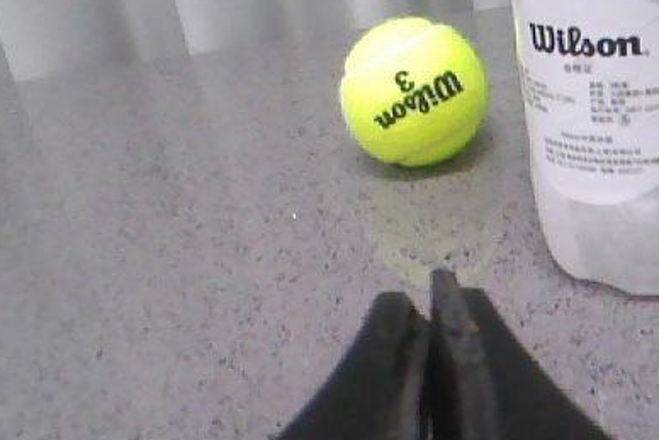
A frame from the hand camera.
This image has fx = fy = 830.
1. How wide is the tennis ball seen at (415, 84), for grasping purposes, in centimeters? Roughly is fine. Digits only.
7
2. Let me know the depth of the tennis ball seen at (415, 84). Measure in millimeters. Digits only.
356
